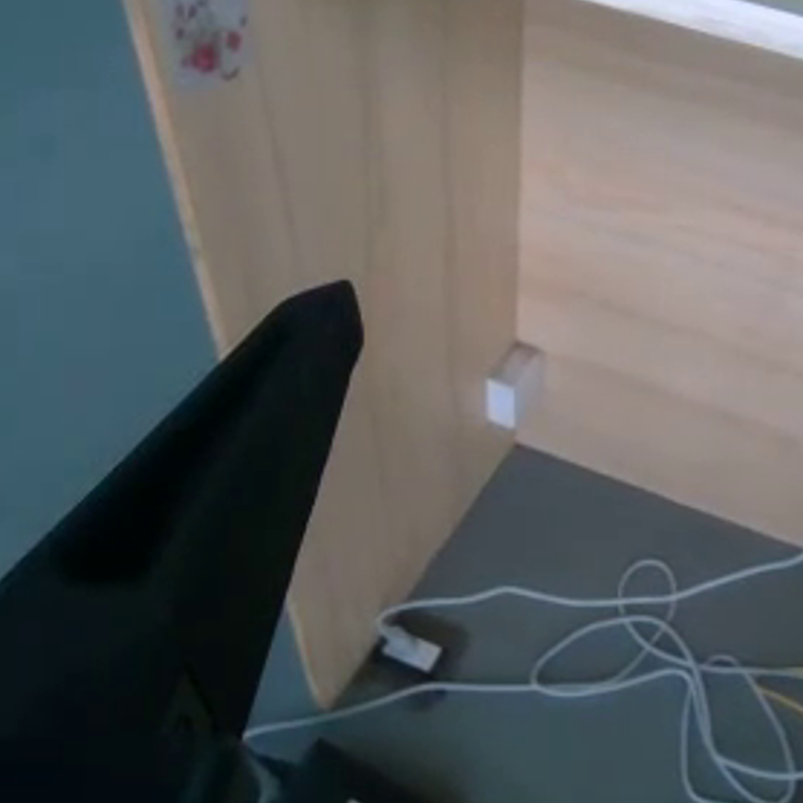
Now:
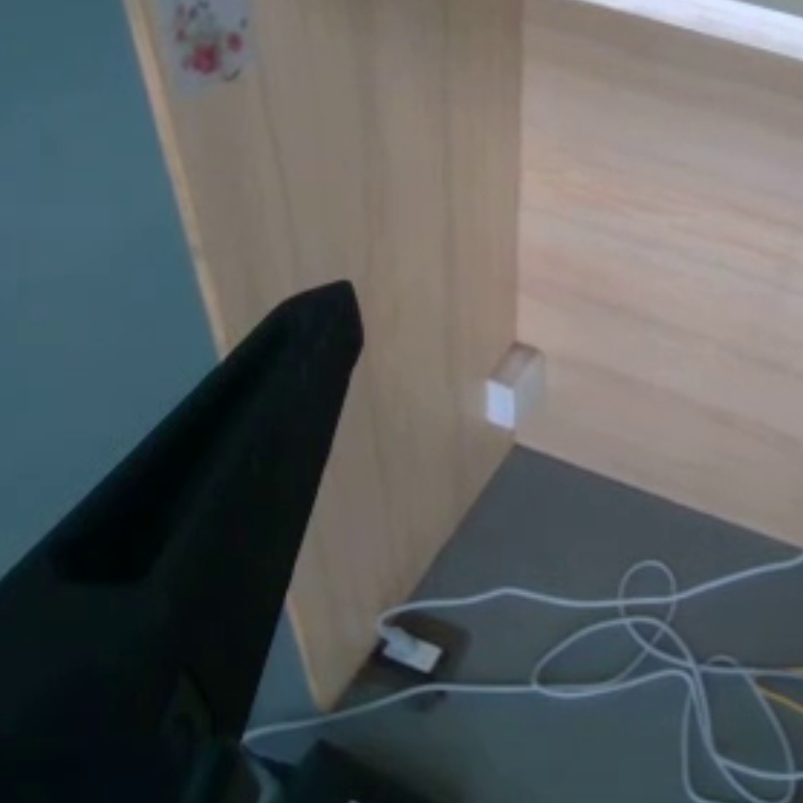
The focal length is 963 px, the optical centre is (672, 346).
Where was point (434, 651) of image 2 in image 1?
[434, 650]
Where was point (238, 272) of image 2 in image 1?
[237, 272]
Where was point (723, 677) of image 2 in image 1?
[723, 676]
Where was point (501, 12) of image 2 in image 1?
[501, 12]
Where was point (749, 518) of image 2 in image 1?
[749, 517]
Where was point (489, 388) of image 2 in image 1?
[489, 387]
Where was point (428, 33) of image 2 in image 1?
[429, 31]
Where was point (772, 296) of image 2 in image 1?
[772, 295]
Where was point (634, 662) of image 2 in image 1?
[633, 662]
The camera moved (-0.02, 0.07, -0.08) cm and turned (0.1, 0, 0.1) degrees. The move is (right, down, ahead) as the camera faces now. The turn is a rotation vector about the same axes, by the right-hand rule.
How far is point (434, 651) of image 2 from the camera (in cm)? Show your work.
In image 1: (434, 650)
Lens distortion: small
Corrected for the turn = (434, 650) rotated by (-0.1, 0, -0.1) degrees = (434, 652)
Parallax in y = 652 - 651 = 1 px, too small to triangulate
Depth by eye: about 118.9 cm
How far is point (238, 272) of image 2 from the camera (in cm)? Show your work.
In image 1: (237, 272)
Lens distortion: small
Corrected for the turn = (237, 272) rotated by (-0.1, 0, -0.1) degrees = (237, 274)
Parallax in y = 274 - 272 = 2 px, too small to triangulate
Depth by eye: about 67.5 cm
